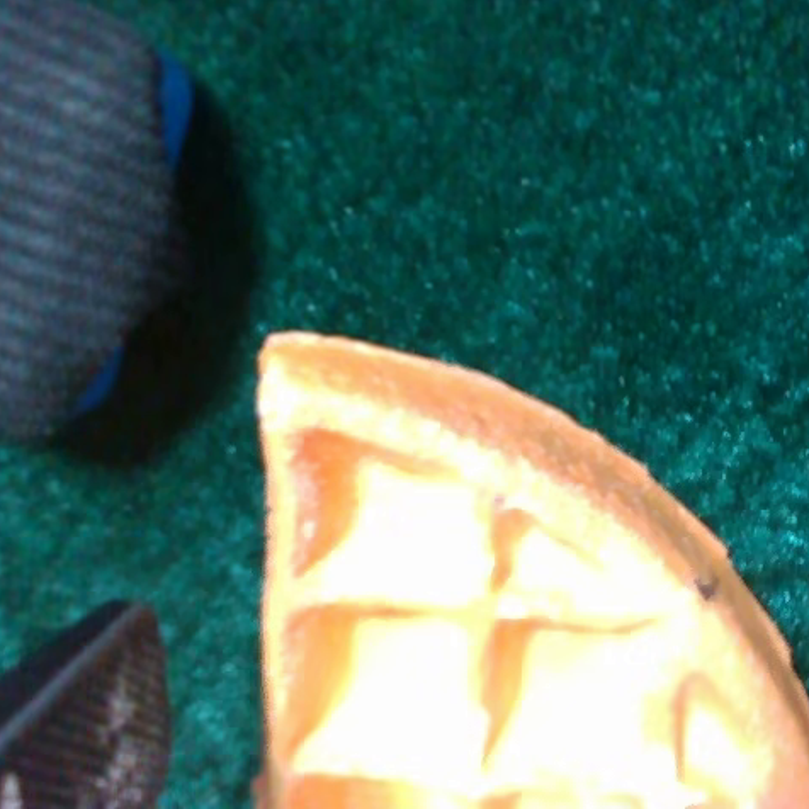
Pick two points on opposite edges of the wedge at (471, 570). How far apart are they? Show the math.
Actual size: about 6.0 cm
Opposite edges: (265, 570), (735, 570)
Size in pixels = 735 - 265 = 470 px
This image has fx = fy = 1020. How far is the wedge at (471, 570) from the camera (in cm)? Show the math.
Distance = focal length * actual size / size in pixels = 1020 * 6.0 / 470 = 13.0 cm
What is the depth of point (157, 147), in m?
0.129
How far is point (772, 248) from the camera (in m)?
0.153
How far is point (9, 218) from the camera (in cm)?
12.5
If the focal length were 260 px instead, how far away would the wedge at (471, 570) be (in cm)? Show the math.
Distance = focal length * actual size / size in pixels = 260 * 6.0 / 470 = 3.3 cm
